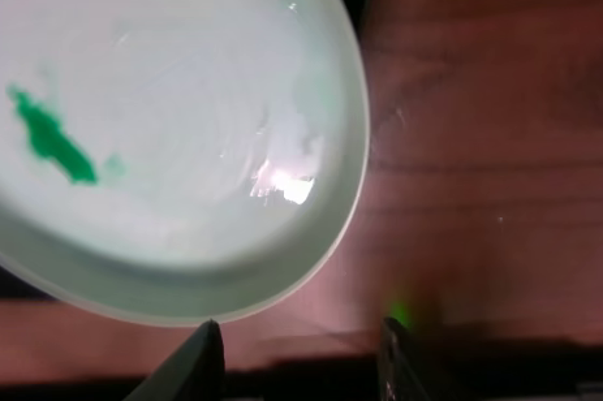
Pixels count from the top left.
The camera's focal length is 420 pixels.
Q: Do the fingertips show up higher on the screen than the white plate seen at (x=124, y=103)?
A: No.
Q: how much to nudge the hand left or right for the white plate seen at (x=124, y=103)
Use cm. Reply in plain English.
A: Lining my fingers up with the white plate seen at (x=124, y=103) takes a sideways move of 6.5 centimetres to the left.
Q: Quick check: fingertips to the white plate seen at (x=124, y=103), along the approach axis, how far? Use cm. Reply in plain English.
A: For the fingertips to be even with the white plate seen at (x=124, y=103), the arm must advance 8.9 centimetres.
